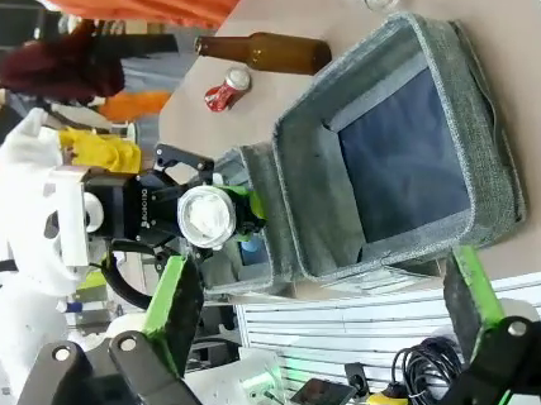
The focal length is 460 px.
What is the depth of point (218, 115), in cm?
99.4
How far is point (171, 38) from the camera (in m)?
2.345
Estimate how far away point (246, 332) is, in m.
1.221
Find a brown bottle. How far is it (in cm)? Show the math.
Location: (279, 53)
Edges: (261, 70), (265, 34)
Apparent span = sqrt((265 - 261)**2 + (70 - 34)**2) = 36 px
True span ~ 4.9 cm
Depth = focal length * true span / apparent span = 460 * 4.9 / 36 = 62.6 cm
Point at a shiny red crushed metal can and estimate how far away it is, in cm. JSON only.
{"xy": [223, 95], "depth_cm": 88.5}
